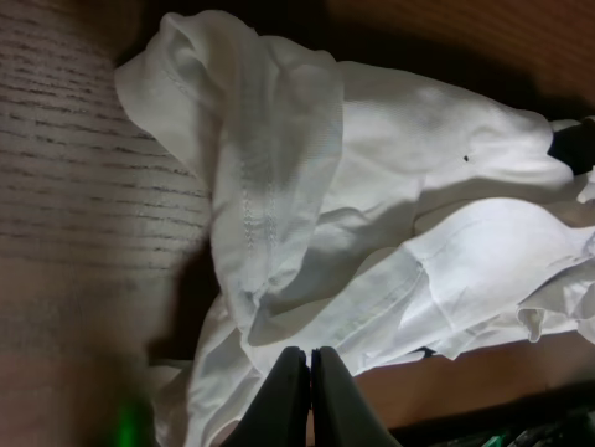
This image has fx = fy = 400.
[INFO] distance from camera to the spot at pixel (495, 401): 16.6 in
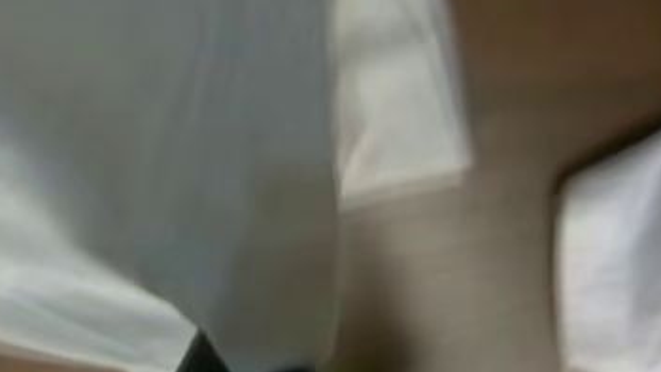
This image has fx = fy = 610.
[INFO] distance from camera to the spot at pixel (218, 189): 7.9 in
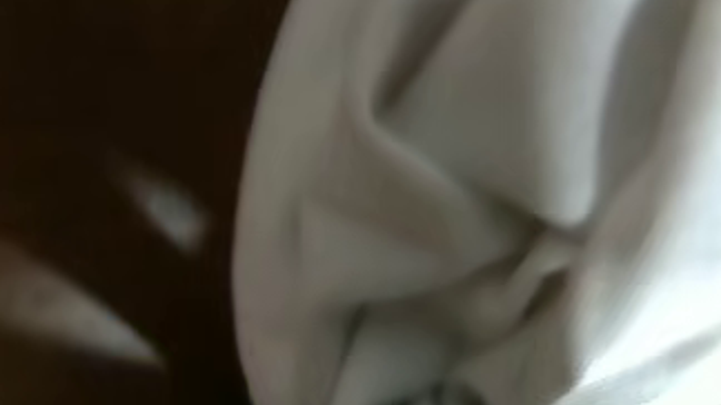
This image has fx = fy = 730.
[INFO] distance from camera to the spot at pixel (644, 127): 3.9 in
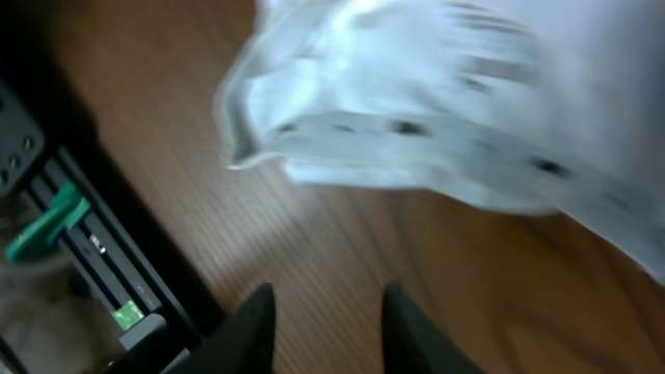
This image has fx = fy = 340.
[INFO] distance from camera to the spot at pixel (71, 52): 8.8 in
